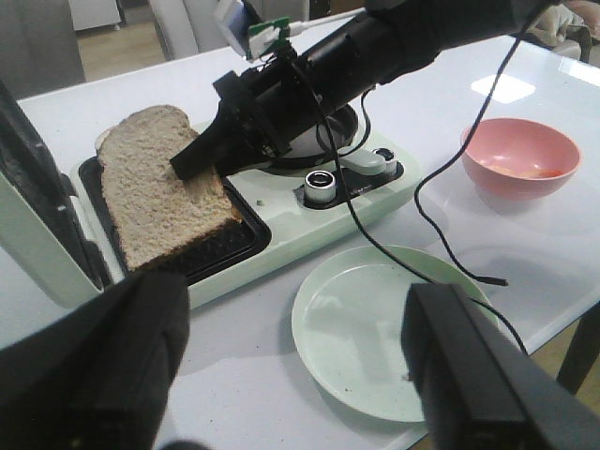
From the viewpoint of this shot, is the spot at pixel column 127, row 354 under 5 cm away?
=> nope
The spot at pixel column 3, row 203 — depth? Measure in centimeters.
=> It's 27.5 cm away.
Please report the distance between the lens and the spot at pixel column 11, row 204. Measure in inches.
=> 11.0 in.
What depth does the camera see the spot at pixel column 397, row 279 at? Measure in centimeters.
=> Maybe 47.3 cm.
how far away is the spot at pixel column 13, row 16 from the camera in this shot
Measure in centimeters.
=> Maybe 130.0 cm.
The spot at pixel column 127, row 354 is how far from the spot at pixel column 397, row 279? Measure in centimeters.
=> Roughly 41.4 cm.
